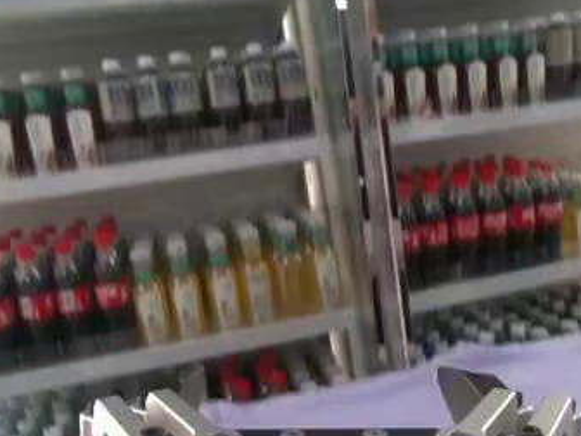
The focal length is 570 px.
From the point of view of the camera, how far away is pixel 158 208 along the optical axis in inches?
40.82

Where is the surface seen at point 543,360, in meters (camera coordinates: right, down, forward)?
(0.230, 0.130, 0.514)

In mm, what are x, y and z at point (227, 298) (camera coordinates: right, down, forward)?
(-89, 113, 795)

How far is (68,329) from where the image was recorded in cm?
77.3

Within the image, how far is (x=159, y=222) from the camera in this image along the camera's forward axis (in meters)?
1.034

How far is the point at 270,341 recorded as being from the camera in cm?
79.0

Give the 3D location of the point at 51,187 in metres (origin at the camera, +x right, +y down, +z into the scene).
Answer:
(-0.312, -0.039, 0.741)

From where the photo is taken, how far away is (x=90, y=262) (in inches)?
31.08

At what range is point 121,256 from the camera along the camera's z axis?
0.788m

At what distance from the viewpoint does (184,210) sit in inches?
41.26

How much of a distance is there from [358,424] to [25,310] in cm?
50.4

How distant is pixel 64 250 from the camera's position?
771mm

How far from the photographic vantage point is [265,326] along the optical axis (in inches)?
30.97
